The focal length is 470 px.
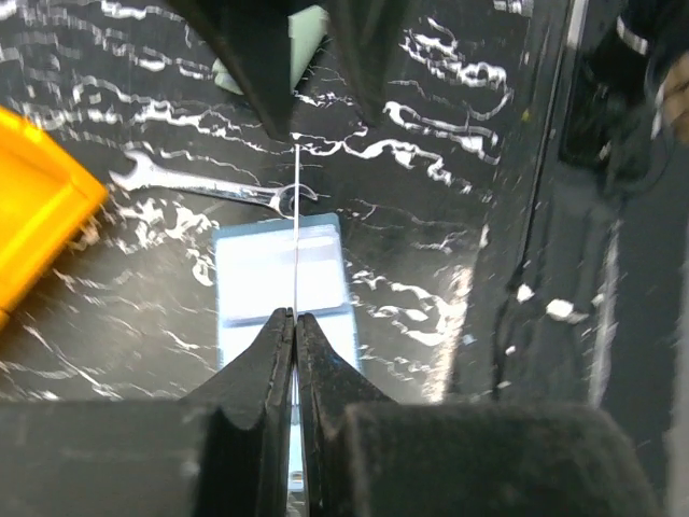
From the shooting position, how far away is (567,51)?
461mm

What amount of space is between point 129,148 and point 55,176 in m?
0.068

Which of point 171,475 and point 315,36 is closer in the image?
point 171,475

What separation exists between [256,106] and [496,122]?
0.251 meters

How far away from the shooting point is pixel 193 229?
383 mm

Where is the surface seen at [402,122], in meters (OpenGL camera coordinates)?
(0.051, 0.122, -0.426)

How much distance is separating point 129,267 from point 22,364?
0.111m

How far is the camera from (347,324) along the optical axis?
1.146ft

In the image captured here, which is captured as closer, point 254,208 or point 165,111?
point 254,208

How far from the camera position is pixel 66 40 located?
1.477 ft

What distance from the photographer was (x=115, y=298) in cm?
36.1

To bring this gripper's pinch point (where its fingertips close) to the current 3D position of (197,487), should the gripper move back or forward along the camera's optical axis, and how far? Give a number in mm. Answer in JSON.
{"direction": "back", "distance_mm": 115}

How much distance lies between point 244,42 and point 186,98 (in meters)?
0.200

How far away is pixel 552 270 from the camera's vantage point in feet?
1.268

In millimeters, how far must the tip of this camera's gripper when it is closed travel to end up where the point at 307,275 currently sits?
203

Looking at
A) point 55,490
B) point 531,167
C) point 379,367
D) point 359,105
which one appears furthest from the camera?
point 531,167

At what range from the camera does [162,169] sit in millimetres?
399

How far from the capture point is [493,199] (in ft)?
1.326

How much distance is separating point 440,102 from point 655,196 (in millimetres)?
194

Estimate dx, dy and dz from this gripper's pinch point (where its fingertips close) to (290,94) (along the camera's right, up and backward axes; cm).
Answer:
(-1.7, 12.0, -13.6)

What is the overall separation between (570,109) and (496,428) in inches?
18.26

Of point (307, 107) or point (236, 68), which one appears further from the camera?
point (307, 107)

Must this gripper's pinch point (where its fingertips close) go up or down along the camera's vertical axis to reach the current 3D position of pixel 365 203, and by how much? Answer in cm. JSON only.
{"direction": "up", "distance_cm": 6.6}

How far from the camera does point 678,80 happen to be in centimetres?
44.7

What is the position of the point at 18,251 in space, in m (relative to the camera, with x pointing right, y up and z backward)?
(-0.244, 0.005, -0.326)

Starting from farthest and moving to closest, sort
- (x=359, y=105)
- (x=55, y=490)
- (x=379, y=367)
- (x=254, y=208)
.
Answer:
(x=254, y=208), (x=379, y=367), (x=359, y=105), (x=55, y=490)

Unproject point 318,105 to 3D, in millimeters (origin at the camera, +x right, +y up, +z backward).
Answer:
(-25, 141, -430)
